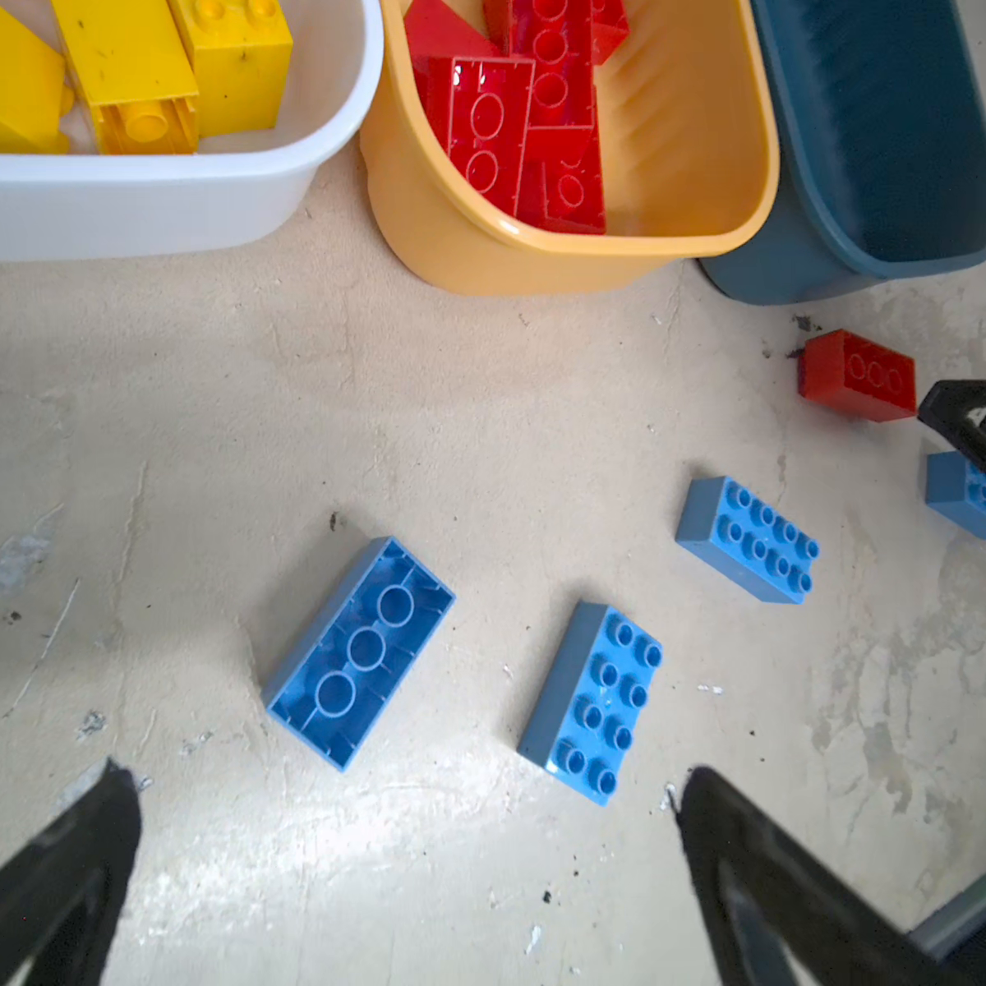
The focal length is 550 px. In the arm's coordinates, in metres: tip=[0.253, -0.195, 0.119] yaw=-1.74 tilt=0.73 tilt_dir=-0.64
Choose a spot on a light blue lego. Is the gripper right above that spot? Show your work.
Light blue lego: pixel (328, 693)
Spot straight below the gripper: (315, 698)
Gap right in the image: about 0.005 m
Gap up in the image: about 0.001 m
Image right, in the arm's axes = (cos(yaw), sin(yaw)) = (cos(-1.74), sin(-1.74)) = (-0.168, -0.986)
Image up, in the arm's axes = (-sin(yaw), cos(yaw)) = (0.986, -0.168)
Move = gap right * image right + gap up * image up = 0.005 * (-0.168, -0.986) + 0.001 * (0.986, -0.168) = (0.000, -0.005) m
New position = tip + move = (0.253, -0.195) + (0.000, -0.005) = (0.253, -0.200) m
Distance to move = sqrt(0.000^2 + (-0.005)^2) = 0.005 m
Lined up (within 0.02 m)? 0.005 < 0.02, so yes
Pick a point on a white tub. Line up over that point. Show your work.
White tub: pixel (229, 200)
Spot straight below the gripper: (315, 698)
Gap right in the image: about -0.034 m
Gap up in the image: about 0.128 m
Image right, in the arm's axes = (cos(yaw), sin(yaw)) = (cos(-1.74), sin(-1.74)) = (-0.168, -0.986)
Image up, in the arm's axes = (-sin(yaw), cos(yaw)) = (0.986, -0.168)
Move = gap right * image right + gap up * image up = -0.034 * (-0.168, -0.986) + 0.128 * (0.986, -0.168) = (0.132, 0.012) m
New position = tip + move = (0.253, -0.195) + (0.132, 0.012) = (0.385, -0.183) m
Distance to move = sqrt(0.132^2 + 0.012^2) = 0.133 m
Lined up before moving (within 0.02 m)? 0.133 >= 0.02, so no
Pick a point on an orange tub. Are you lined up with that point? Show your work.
Orange tub: pixel (689, 138)
Spot straight below the gripper: (315, 698)
Gap right in the image: about 0.156 m
Gap up in the image: about 0.213 m
Image right, in the arm's axes = (cos(yaw), sin(yaw)) = (cos(-1.74), sin(-1.74)) = (-0.168, -0.986)
Image up, in the arm's axes = (-sin(yaw), cos(yaw)) = (0.986, -0.168)
Move = gap right * image right + gap up * image up = 0.156 * (-0.168, -0.986) + 0.213 * (0.986, -0.168) = (0.184, -0.190) m
New position = tip + move = (0.253, -0.195) + (0.184, -0.190) = (0.437, -0.385) m
Distance to move = sqrt(0.184^2 + (-0.190)^2) = 0.264 m
Lined up (within 0.02 m)? 0.264 >= 0.02, so no
